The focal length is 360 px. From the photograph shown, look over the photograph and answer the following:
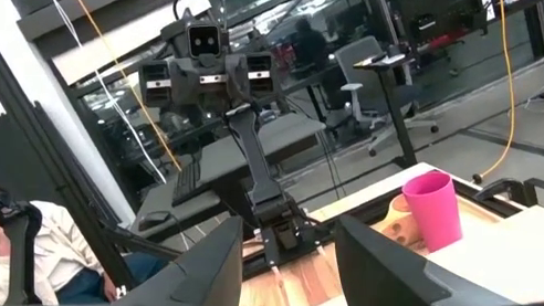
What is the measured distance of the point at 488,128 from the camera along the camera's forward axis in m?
3.080

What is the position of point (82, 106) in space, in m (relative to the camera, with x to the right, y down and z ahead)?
(-2.065, -0.504, 3.840)

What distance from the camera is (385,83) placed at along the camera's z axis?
9.055 feet

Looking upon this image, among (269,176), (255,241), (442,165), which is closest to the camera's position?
(269,176)

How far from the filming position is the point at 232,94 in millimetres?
534

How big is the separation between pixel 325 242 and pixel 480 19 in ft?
7.116

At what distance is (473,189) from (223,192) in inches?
29.76

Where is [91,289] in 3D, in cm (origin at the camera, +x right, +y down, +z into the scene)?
(-86.3, 65.4, 164.4)

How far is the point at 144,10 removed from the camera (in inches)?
145.19

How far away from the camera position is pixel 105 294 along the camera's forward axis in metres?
1.677

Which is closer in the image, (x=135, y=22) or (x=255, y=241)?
(x=255, y=241)

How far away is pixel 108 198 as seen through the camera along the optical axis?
12.583 feet

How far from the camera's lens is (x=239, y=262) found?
90 millimetres

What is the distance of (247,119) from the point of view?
792 millimetres

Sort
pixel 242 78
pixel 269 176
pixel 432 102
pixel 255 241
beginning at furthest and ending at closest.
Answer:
1. pixel 432 102
2. pixel 255 241
3. pixel 269 176
4. pixel 242 78

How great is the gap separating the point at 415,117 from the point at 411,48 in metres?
1.595

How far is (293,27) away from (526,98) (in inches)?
90.93

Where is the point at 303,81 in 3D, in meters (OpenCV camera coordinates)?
(0.342, -0.781, 3.971)

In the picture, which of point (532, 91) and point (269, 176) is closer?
point (269, 176)

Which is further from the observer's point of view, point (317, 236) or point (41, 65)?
point (41, 65)

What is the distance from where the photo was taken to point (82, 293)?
161.7cm

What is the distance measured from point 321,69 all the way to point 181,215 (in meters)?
3.073

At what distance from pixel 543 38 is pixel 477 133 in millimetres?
1497
